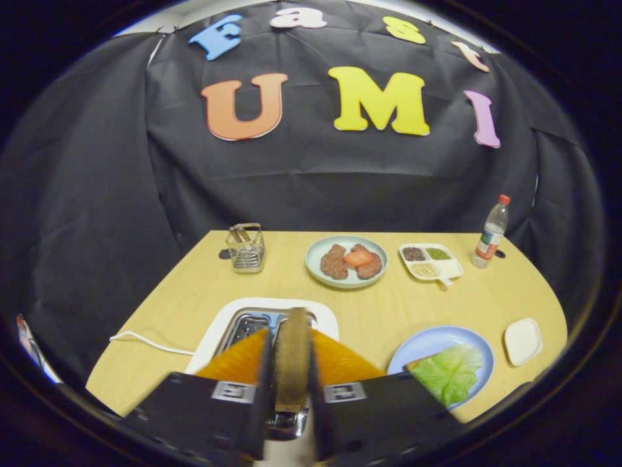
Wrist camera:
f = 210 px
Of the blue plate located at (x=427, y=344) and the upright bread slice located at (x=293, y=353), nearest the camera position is the upright bread slice.
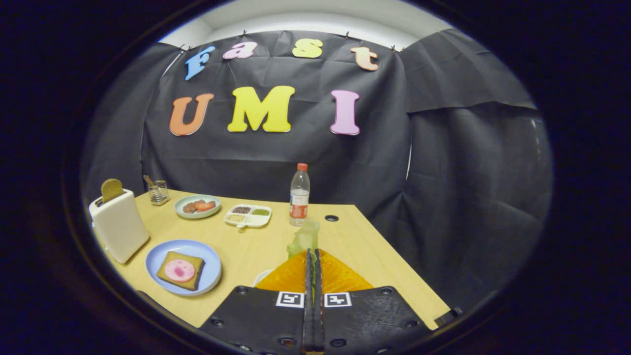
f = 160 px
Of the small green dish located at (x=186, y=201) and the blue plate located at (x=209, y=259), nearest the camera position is the blue plate.
